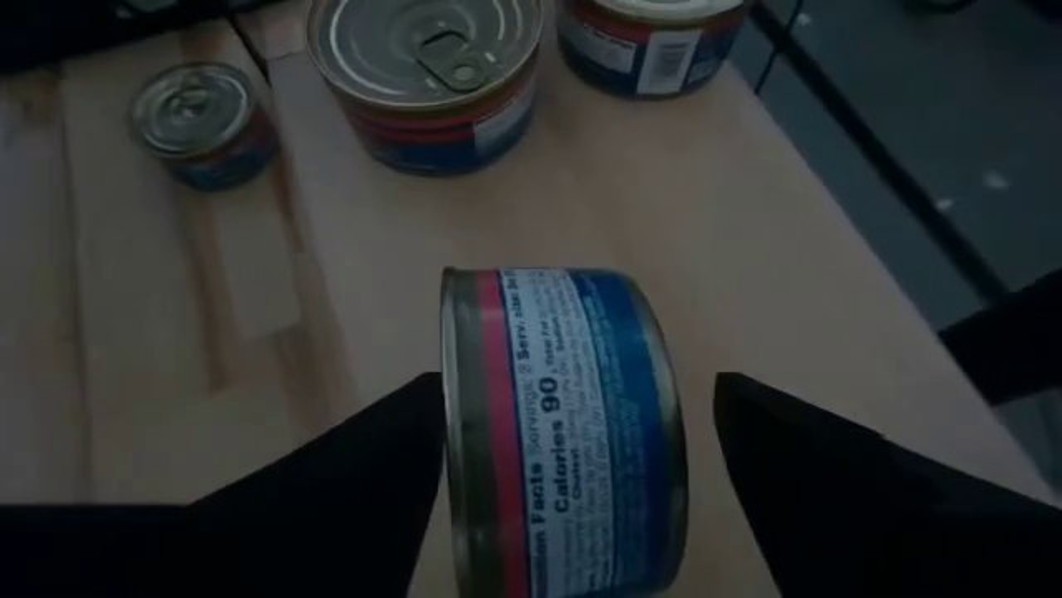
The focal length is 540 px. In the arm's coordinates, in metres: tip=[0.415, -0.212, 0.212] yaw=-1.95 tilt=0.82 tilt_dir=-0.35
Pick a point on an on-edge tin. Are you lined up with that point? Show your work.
On-edge tin: pixel (561, 422)
Going straight down, the gripper lands at: (587, 392)
Gap right in the image ≈ -0.006 m
Gap up in the image ≈ -0.008 m
Image right, in the arm's axes = (cos(yaw), sin(yaw)) = (cos(-1.95), sin(-1.95)) = (-0.370, -0.929)
Image up, in the arm's axes = (-sin(yaw), cos(yaw)) = (0.929, -0.370)
Move = gap right × image right + gap up × image up = -0.006 × (-0.370, -0.929) + (-0.008) × (0.929, -0.370) = (-0.005, 0.009) m
New position = tip + move = (0.415, -0.212) + (-0.005, 0.009) = (0.410, -0.203) m
Length of the move = √((-0.005)² + 0.009²) = 0.010 m
Lined up (within 0.02 m)? 0.010 < 0.02, so yes
